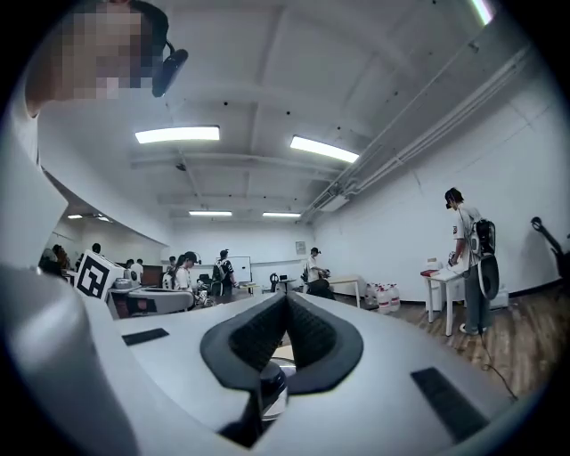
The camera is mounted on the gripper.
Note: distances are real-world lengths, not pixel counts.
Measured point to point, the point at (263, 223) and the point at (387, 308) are 4.82 m apart.
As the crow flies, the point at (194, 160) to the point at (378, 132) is 4.19 m.
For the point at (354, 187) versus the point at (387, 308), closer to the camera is the point at (387, 308).
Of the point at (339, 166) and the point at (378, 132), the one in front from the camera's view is the point at (378, 132).
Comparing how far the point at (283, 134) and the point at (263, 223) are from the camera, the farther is the point at (263, 223).
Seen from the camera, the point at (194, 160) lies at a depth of 2.45 m.
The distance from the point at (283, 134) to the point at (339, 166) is 1.73 m.
